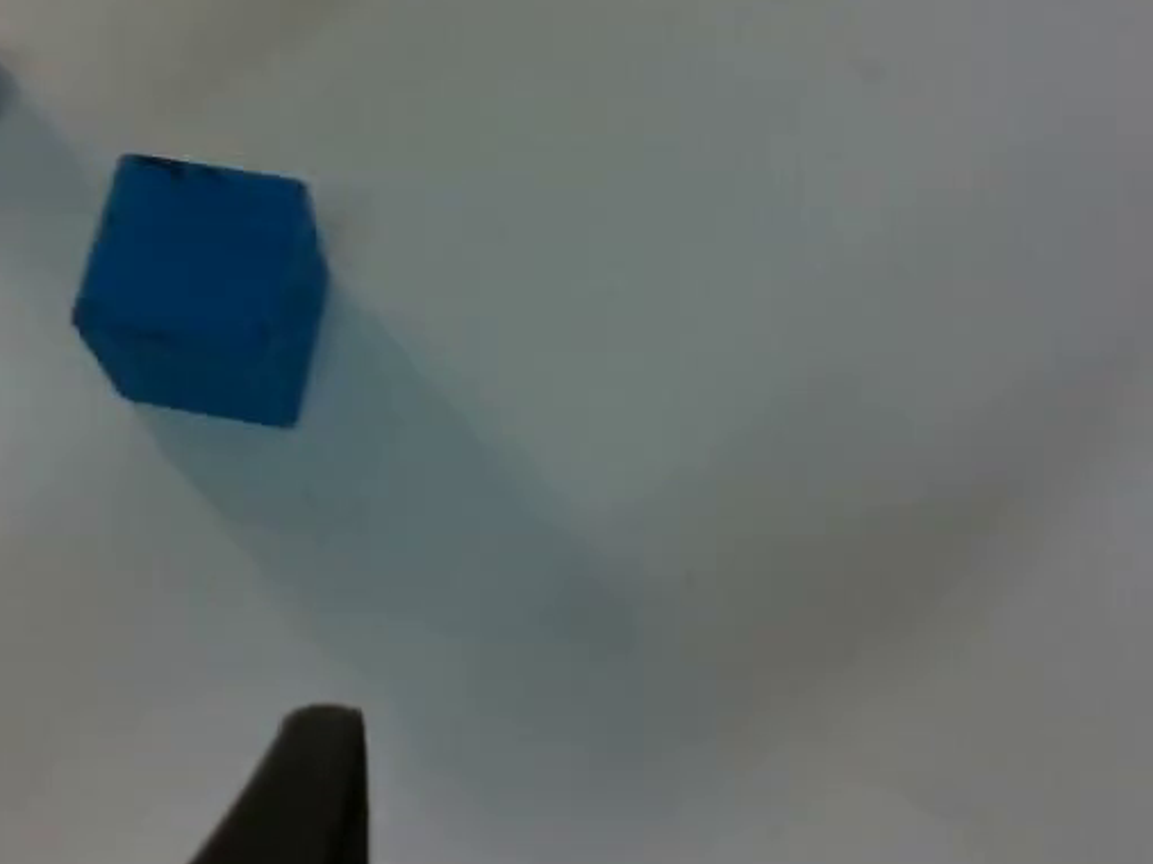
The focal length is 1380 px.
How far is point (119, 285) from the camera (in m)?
0.341
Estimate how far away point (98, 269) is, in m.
0.343
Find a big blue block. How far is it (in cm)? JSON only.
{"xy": [201, 303], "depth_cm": 33.8}
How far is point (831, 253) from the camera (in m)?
0.388
